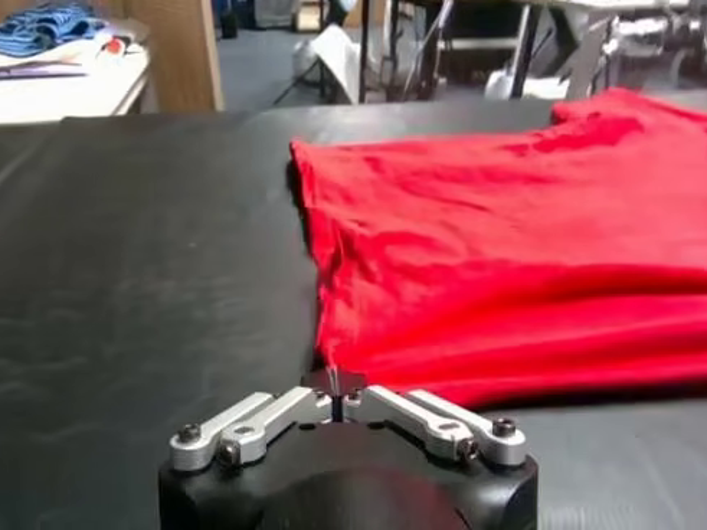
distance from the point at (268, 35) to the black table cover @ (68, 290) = 5.639 m.
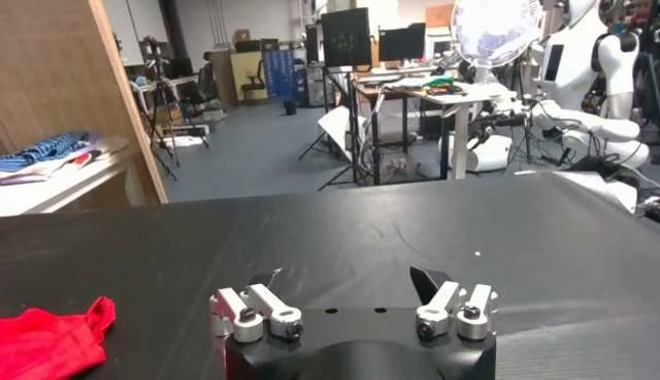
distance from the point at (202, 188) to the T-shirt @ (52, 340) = 2.826 m.
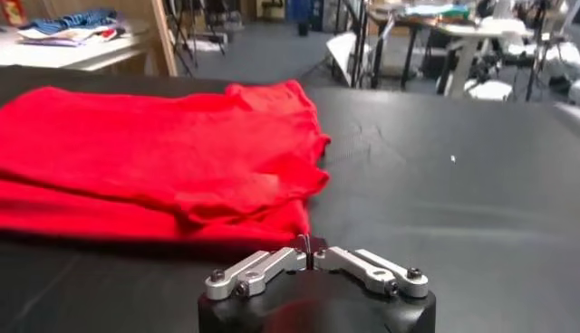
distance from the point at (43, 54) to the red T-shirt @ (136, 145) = 0.749 m.
